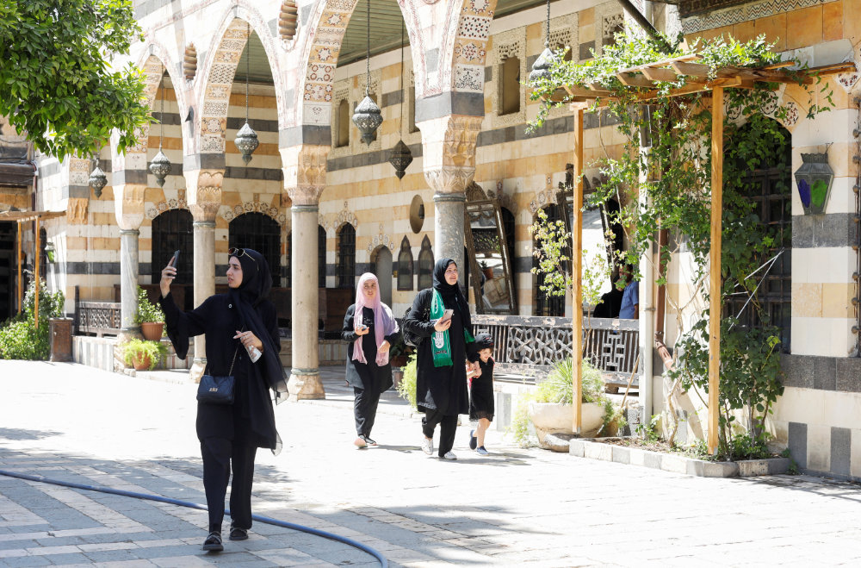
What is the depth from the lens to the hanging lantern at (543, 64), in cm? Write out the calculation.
Edges: (546, 46), (535, 80)
Physical size across the view ≈ 35.3 cm
Apparent size = √((546 - 535)² + (80 - 46)²) = 36 px
Focal length ≈ 1120 px
Depth = focal length × physical size / apparent size = 1120 × 35.3 / 36 = 1098.2 cm
